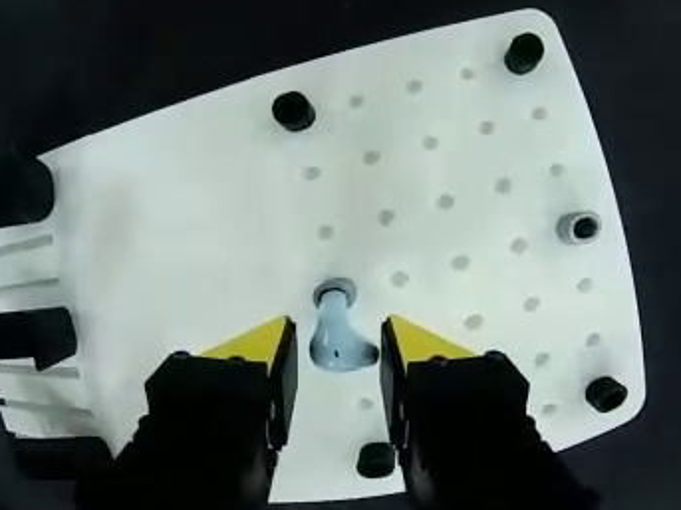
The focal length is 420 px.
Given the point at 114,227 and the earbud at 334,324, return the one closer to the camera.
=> the earbud at 334,324
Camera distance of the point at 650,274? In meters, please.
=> 0.12 m
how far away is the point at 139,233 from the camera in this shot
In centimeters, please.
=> 15 cm
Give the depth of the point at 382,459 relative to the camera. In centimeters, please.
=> 13 cm
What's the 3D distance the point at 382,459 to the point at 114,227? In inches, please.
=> 5 in
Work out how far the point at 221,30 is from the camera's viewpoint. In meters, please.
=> 0.15 m
